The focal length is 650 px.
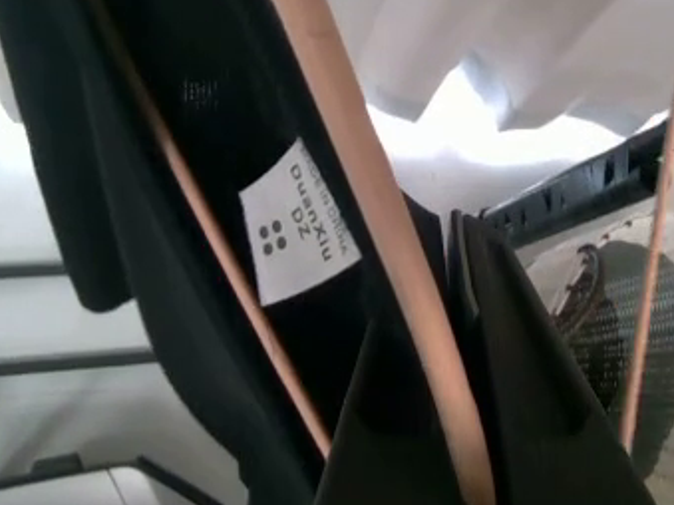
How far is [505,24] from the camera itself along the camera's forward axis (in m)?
0.909

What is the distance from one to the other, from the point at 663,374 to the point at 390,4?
0.673 meters

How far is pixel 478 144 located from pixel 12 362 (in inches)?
34.27

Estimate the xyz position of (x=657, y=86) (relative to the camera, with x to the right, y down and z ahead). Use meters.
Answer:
(0.585, -0.303, 1.116)

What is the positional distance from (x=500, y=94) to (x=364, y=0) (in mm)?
375

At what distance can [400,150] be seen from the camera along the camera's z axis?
118.5 cm

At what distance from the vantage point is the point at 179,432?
1.026 m

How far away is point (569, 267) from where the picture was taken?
69.8 centimetres

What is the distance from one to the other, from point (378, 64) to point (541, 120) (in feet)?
1.296

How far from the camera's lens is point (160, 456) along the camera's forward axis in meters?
1.013

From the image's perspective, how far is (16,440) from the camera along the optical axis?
969mm

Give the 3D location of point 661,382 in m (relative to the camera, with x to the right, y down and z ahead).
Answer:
(0.492, 0.198, 0.927)

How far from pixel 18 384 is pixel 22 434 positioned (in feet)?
0.239

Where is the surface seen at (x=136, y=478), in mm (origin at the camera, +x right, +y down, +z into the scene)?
(-240, 273, 791)

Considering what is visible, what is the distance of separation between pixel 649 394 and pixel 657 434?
0.271ft

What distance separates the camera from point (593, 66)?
3.383ft

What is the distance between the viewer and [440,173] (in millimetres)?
1199

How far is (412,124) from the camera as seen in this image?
1.187 meters
